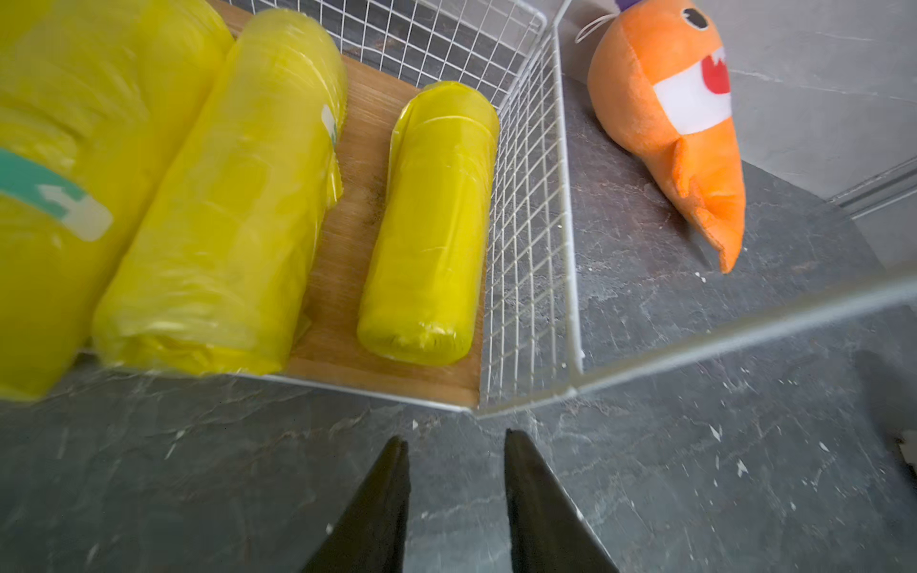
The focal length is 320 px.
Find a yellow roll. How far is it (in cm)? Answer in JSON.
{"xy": [421, 291], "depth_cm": 11.3}
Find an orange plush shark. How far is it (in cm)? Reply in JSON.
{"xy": [657, 70], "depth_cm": 25.3}
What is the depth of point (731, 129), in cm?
28.1
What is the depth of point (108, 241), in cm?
9.3
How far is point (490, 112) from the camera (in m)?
0.17
